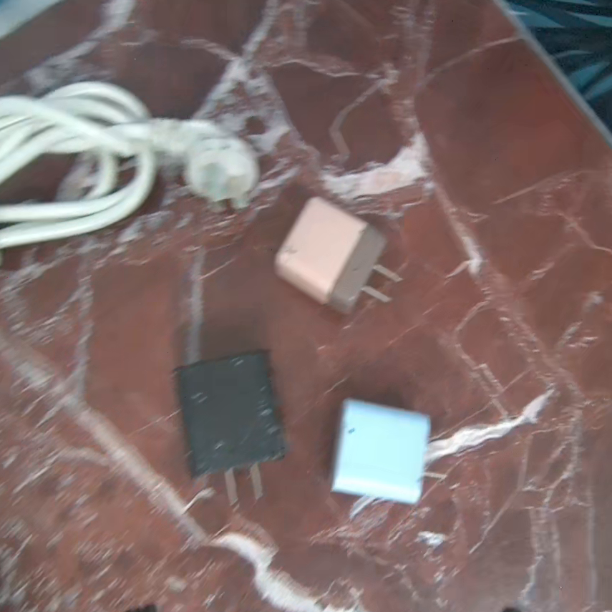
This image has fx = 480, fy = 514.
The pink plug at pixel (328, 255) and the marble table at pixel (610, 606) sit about 23 cm from each other.
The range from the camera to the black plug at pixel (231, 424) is 23 cm.
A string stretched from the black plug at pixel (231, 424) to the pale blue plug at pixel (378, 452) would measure 7 cm.
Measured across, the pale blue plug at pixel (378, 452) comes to 4 cm.
